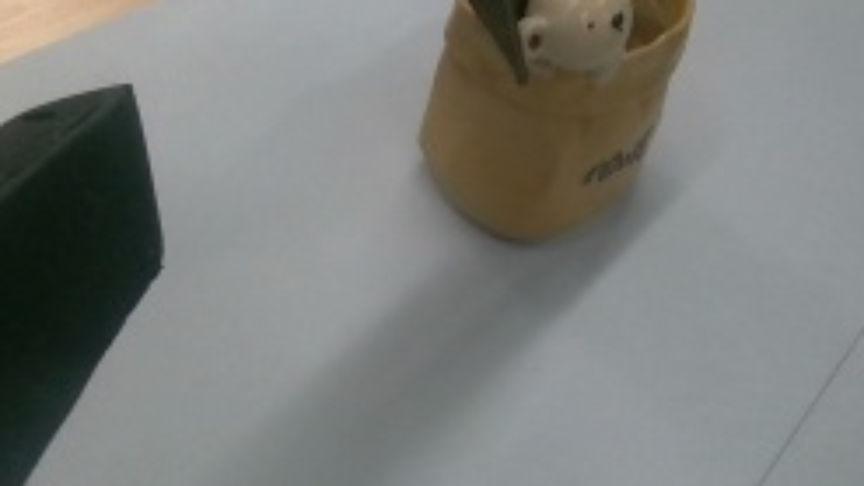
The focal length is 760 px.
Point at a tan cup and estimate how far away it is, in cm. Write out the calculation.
Location: (533, 148)
Endpoints: (447, 48), (659, 118)
Apparent span = √((659 - 447)² + (118 - 48)²) = 223 px
True span ≈ 7.2 cm
Depth = focal length · true span / apparent span = 760 · 7.2 / 223 = 24.5 cm
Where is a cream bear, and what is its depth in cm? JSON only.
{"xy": [582, 15], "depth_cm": 19.0}
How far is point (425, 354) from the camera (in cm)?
23.2
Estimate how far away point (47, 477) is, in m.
0.196
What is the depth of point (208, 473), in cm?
20.1
